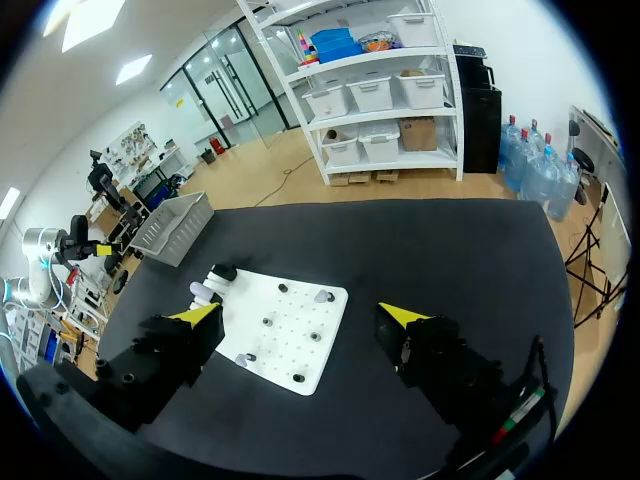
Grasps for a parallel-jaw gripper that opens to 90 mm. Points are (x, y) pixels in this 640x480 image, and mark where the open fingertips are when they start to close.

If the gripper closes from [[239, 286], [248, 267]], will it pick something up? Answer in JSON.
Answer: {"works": false, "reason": "misses"}

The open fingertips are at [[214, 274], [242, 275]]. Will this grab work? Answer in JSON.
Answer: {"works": true}

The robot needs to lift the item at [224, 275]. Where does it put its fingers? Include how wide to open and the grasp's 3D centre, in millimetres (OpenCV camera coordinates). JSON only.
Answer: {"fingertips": [[218, 289], [236, 261]], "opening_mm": 68, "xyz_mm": [-157, 82, 389]}

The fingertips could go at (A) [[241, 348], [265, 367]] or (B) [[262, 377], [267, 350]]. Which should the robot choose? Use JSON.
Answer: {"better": "A", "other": "misses"}

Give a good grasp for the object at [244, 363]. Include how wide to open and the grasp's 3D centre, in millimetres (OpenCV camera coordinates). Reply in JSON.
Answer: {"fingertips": [[245, 349], [253, 375]], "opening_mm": 44, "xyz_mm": [-81, 182, 251]}

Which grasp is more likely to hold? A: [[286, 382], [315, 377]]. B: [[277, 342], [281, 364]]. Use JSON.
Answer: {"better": "A", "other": "misses"}

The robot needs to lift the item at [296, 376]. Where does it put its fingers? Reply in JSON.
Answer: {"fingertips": [[295, 389], [304, 367]]}

